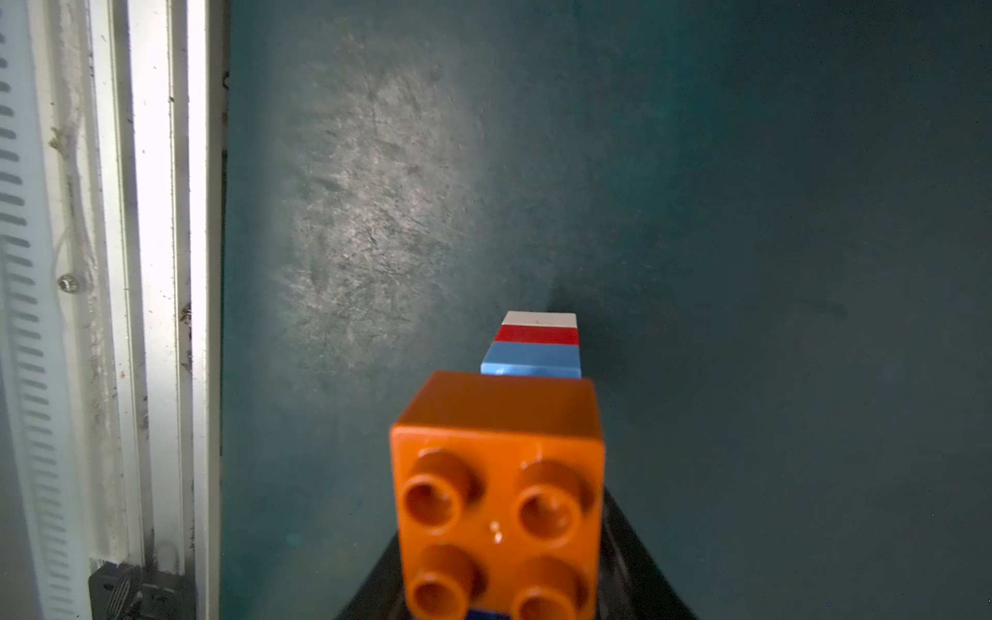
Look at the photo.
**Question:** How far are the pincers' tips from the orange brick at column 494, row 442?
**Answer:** 1.9in.

